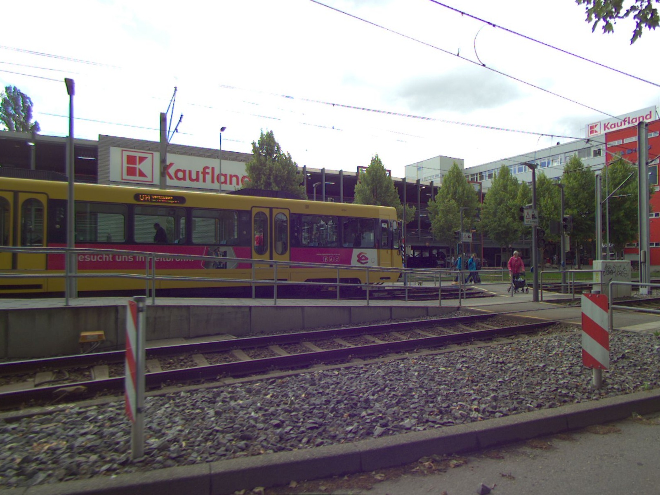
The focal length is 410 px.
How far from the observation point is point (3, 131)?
31472 mm

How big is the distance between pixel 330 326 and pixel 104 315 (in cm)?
439

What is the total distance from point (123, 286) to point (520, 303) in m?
11.6

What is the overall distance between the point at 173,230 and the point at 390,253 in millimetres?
8524

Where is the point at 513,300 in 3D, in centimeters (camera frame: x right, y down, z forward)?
(558, 154, 1246)

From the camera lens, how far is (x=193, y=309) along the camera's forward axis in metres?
7.50

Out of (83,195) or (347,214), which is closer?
(83,195)

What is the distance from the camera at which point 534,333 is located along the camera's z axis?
8.07 meters

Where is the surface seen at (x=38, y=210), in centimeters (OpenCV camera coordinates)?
(-790, -95, 1088)

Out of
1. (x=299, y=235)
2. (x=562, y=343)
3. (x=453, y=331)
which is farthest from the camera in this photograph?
(x=299, y=235)

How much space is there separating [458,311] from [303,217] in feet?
28.3

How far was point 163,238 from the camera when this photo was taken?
14.0m

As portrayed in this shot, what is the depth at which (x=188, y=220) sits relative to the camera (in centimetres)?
1280

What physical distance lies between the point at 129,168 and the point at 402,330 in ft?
112

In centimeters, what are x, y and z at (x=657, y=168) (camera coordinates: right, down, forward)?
(5234, -1203, 6606)

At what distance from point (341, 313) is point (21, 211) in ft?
31.3

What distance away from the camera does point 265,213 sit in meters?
14.1

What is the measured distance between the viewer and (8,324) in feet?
20.0

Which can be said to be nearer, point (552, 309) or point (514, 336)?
point (514, 336)

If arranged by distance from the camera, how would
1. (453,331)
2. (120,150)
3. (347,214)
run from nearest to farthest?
(453,331) → (347,214) → (120,150)

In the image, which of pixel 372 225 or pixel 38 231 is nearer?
pixel 38 231

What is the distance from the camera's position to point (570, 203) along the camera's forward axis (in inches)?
1841

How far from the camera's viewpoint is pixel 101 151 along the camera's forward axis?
3450cm
